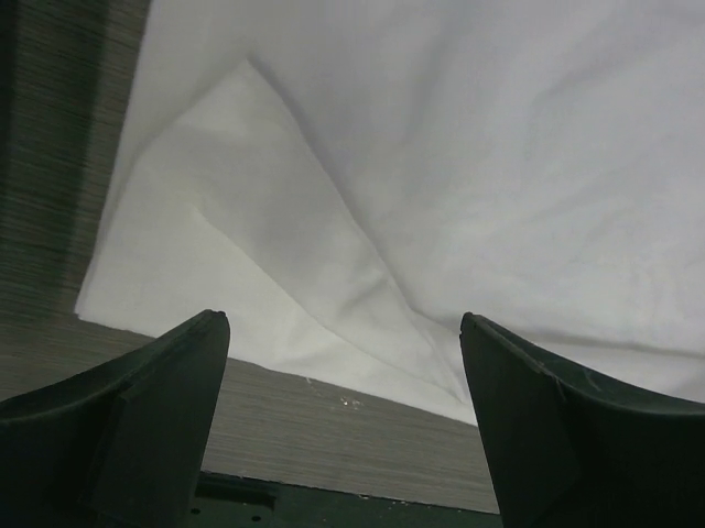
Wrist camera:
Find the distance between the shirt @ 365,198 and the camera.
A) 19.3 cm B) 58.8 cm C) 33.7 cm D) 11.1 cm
A)
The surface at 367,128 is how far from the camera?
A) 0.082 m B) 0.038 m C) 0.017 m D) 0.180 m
D)
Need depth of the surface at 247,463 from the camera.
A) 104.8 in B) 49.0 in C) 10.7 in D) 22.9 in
C)
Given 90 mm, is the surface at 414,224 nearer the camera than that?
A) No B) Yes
A)
